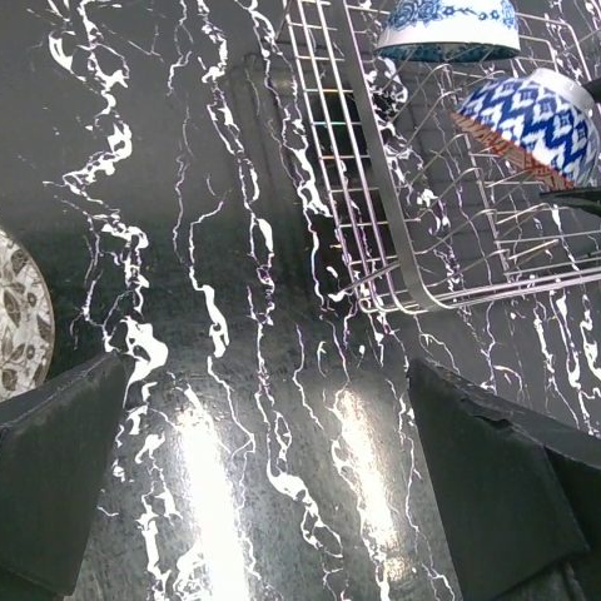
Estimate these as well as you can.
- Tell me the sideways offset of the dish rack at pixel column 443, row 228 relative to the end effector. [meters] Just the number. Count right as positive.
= 0.163
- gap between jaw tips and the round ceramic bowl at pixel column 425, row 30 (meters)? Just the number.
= 0.335
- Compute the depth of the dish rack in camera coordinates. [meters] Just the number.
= 0.469
